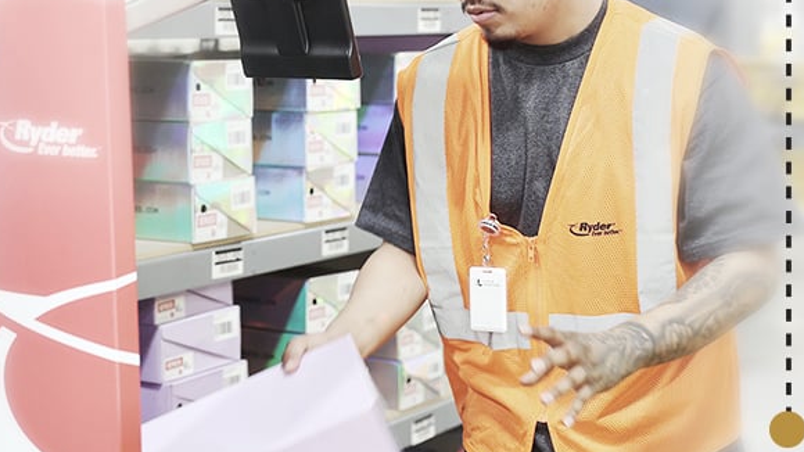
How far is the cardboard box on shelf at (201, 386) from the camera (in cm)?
230.7
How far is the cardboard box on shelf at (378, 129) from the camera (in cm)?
289.1
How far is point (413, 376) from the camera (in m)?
2.871
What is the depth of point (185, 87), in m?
2.303
